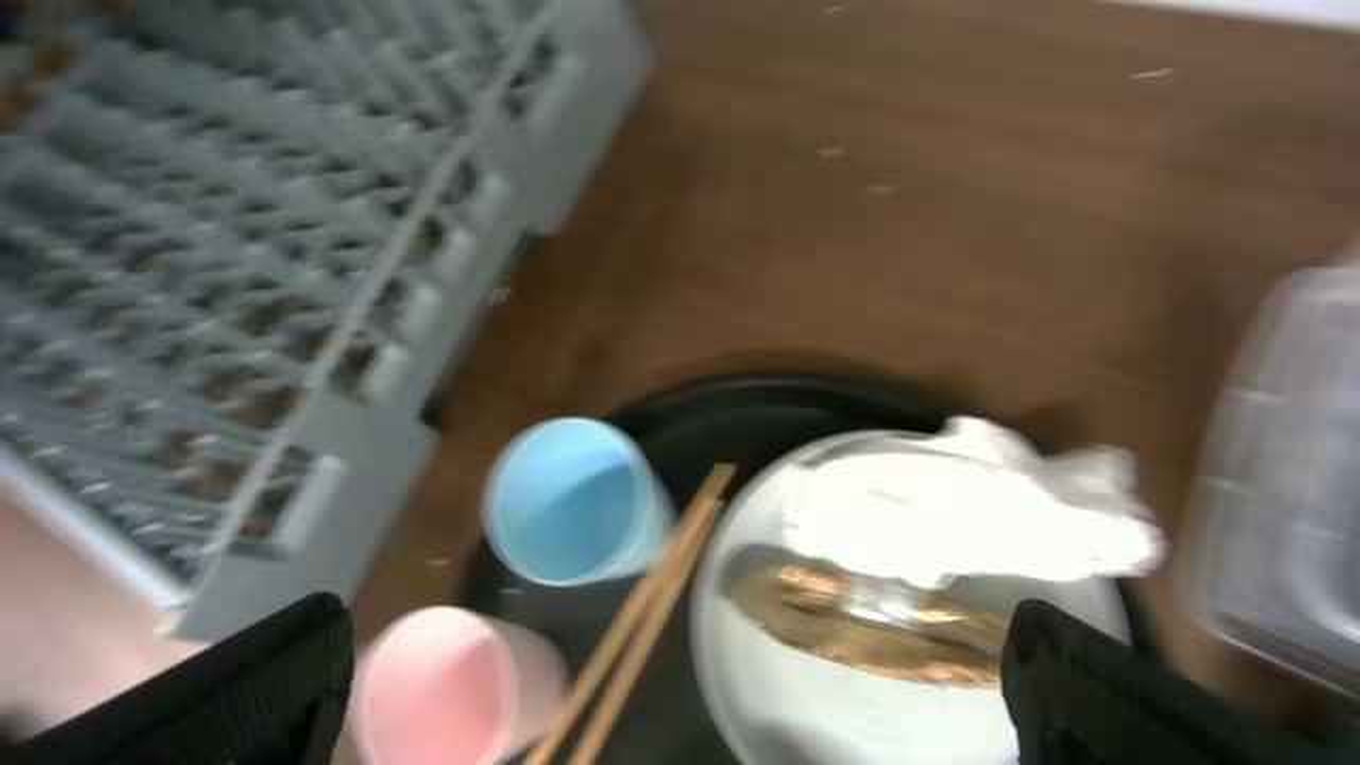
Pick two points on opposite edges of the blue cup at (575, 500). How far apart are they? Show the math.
Physical size ≈ 8.7 cm
Edge pixels: (483, 518), (660, 484)
Size in the image = √((660 − 483)² + (518 − 484)²) = 180 px
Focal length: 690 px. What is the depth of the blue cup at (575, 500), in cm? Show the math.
Distance = focal length × physical size / size in the image = 690 × 8.7 / 180 = 33.3 cm
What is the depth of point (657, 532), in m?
0.355
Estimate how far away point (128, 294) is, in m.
0.538
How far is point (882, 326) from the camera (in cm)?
39.1
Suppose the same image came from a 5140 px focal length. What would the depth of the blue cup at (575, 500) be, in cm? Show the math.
Distance = focal length × physical size / size in the image = 5140 × 8.7 / 180 = 248.4 cm
